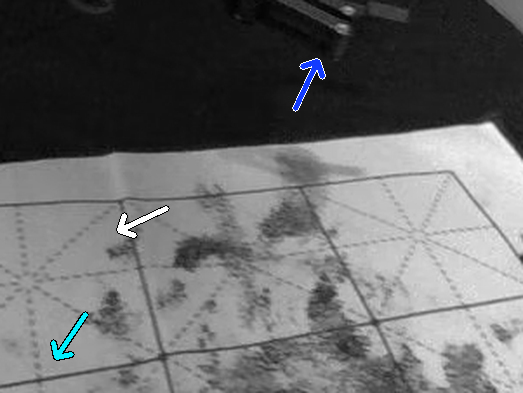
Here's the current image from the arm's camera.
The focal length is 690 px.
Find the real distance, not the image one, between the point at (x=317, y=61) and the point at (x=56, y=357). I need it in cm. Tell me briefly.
They're about 29.4cm apart.

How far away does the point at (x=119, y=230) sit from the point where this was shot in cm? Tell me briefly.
I'd say 33.3cm.

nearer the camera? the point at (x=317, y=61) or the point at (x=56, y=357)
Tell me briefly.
The point at (x=56, y=357).

